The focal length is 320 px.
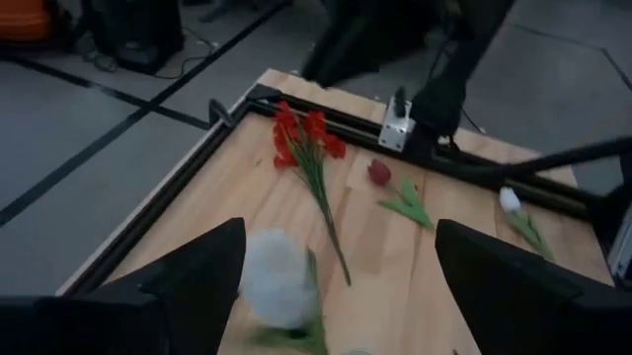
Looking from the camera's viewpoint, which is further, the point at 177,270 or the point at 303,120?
the point at 303,120

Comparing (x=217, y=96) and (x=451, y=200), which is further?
(x=217, y=96)

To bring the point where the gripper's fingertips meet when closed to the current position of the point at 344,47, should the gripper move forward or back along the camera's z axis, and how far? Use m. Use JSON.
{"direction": "forward", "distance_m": 0.119}

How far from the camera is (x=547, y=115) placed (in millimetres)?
2535

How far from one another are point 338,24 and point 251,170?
0.36 metres

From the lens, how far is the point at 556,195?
63.8 centimetres

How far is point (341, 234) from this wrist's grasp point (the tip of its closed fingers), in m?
0.41

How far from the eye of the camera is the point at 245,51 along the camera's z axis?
2.64 metres

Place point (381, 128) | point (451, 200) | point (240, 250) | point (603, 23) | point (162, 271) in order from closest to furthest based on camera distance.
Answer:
point (162, 271) < point (240, 250) < point (451, 200) < point (381, 128) < point (603, 23)

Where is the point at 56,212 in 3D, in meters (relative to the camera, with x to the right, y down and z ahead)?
(-1.174, 0.144, 1.420)

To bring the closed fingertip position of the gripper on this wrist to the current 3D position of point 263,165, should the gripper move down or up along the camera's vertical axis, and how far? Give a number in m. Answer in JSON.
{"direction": "up", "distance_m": 0.047}

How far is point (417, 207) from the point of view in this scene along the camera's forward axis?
571 mm

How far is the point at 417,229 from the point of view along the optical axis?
1.787ft

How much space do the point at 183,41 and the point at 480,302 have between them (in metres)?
2.90

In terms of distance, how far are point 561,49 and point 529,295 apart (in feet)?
15.36

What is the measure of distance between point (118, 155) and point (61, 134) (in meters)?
0.36

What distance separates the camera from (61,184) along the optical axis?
152.3 centimetres

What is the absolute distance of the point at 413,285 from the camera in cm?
47.3

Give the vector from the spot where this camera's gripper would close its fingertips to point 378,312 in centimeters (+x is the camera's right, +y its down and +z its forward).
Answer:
(7.3, 16.2, 32.7)

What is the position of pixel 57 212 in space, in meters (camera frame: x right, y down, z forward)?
(-1.170, 0.144, 1.421)

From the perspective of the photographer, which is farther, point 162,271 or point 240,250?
point 240,250

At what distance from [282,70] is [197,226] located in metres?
2.25

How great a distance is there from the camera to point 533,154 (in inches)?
29.09

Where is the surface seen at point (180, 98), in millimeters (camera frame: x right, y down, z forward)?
(-912, -545, 2104)

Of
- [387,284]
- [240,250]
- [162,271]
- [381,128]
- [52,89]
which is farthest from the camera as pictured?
[52,89]

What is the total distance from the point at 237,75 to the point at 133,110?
76.9cm

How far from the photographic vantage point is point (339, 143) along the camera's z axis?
2.083 feet
